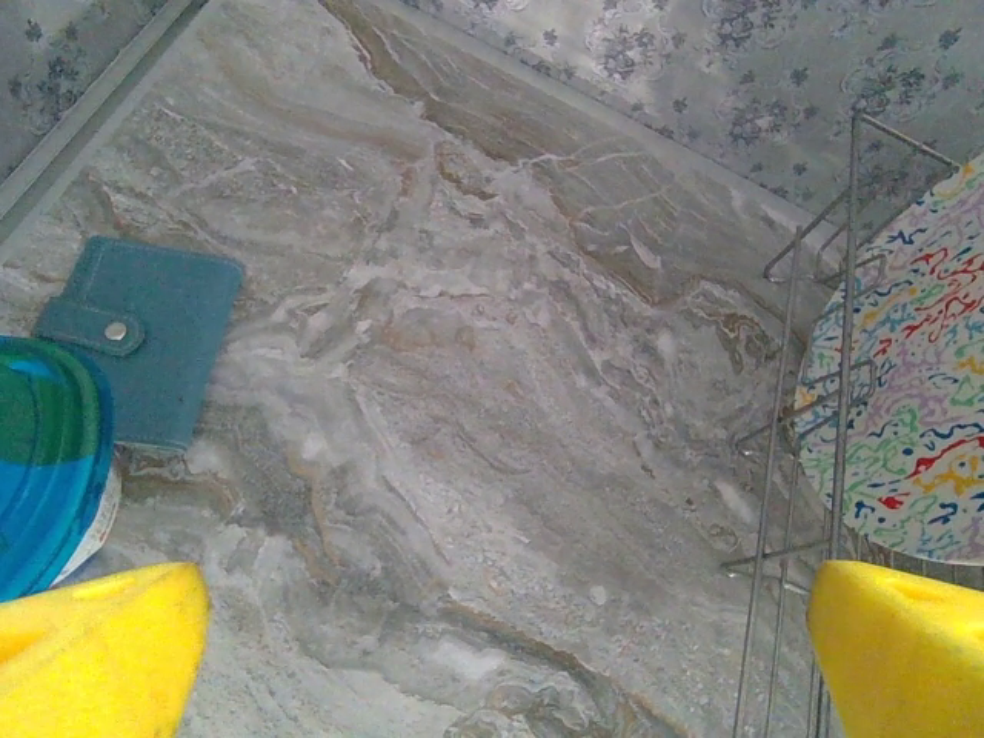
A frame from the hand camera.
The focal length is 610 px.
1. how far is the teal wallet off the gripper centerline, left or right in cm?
Left by 18.2 cm
